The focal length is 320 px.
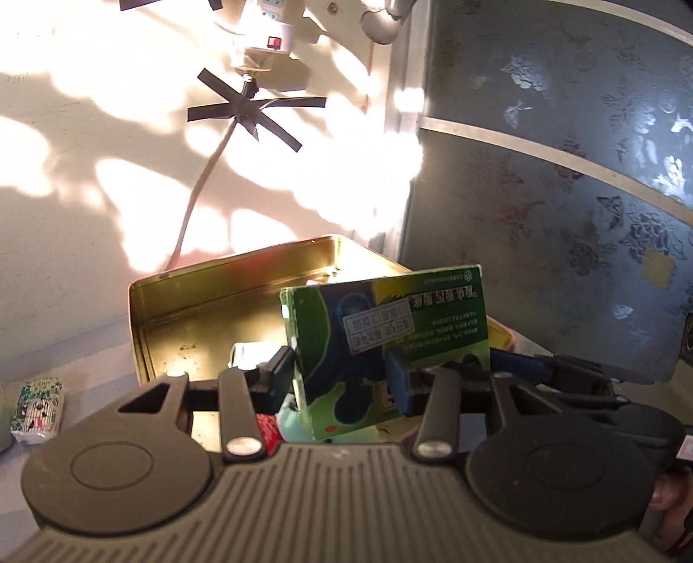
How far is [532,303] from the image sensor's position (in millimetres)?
491

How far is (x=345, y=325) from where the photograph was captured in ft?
0.474

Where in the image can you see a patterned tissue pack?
[37, 409]

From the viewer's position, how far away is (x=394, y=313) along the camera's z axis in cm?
15.5

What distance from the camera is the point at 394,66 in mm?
489

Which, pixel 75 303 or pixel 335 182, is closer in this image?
pixel 75 303

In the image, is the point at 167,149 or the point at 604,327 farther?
the point at 604,327

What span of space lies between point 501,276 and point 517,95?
31.5 centimetres

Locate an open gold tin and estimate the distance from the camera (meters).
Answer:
(234, 303), 0.415 meters

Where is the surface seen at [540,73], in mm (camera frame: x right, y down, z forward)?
(312, -318, 351)

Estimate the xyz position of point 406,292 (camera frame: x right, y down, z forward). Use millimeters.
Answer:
(34, 7, 161)

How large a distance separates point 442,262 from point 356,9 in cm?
51.5

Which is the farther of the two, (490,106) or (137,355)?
(490,106)

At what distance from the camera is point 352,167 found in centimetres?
59.4

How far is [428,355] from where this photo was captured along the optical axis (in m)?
0.159

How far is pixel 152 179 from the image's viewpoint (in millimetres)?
348

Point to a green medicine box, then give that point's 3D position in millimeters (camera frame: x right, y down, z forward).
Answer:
[390,312], at (25, 16, 154)

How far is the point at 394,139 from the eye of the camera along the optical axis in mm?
570

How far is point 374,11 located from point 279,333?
42.3cm

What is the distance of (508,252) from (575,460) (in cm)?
52.1
